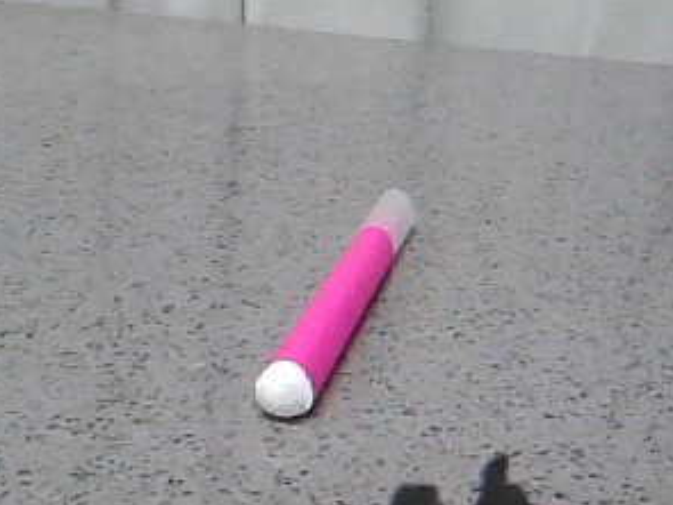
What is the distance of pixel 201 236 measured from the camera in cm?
39.0

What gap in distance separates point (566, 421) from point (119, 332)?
0.128 m

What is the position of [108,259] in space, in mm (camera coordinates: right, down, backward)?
(-72, 2, -370)

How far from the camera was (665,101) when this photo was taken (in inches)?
22.55

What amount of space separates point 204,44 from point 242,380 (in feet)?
1.108

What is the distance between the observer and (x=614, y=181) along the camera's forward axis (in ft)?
1.517

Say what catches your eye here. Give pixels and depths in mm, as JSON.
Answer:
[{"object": "pen", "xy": [336, 307], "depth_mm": 320}]

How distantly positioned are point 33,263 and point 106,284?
27mm

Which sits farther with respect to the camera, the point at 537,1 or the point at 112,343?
the point at 537,1

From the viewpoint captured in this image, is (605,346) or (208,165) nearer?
(605,346)

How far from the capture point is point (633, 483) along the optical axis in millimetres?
269

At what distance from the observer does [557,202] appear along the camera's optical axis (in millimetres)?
437

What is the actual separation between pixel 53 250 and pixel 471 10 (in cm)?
36.6

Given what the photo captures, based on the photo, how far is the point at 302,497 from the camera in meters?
0.261

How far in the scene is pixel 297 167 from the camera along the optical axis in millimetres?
454

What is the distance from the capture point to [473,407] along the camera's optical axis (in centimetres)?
29.7

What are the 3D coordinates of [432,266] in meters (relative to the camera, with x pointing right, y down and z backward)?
(0.032, 0.005, -0.377)
